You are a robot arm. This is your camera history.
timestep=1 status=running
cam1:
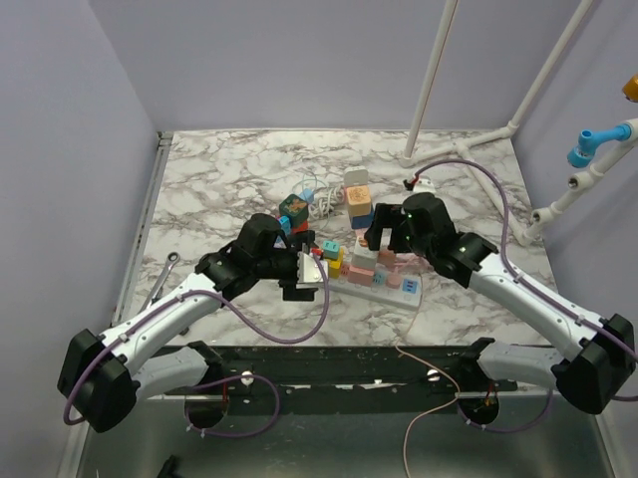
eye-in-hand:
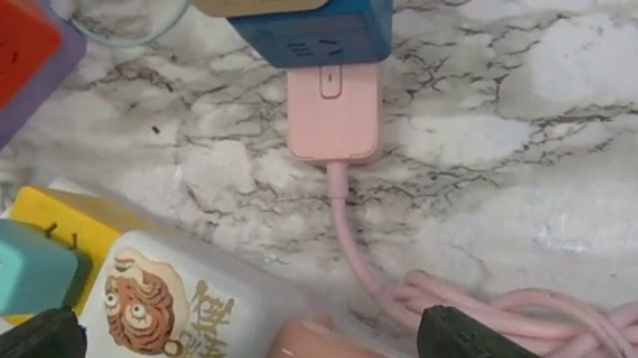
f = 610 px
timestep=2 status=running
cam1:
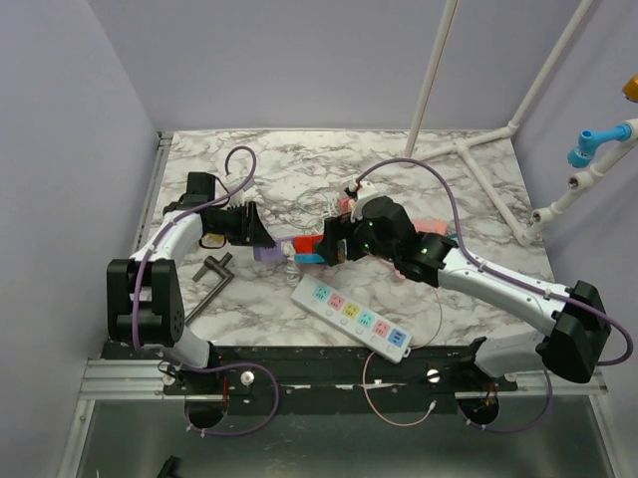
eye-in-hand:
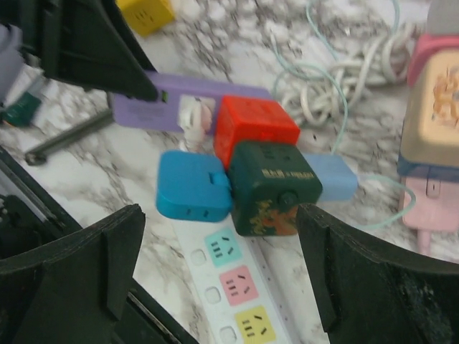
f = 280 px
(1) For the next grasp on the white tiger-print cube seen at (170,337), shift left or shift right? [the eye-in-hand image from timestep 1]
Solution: Left
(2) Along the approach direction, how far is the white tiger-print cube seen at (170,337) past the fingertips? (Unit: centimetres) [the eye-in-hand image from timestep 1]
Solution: Approx. 1.3 centimetres
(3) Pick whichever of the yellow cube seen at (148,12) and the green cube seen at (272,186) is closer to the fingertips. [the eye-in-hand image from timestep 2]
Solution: The green cube
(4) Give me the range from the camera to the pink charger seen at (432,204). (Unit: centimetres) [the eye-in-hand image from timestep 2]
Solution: Approx. 24.9 centimetres
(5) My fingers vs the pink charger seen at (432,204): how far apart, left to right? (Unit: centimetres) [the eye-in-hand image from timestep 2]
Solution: 18.6 centimetres to the right
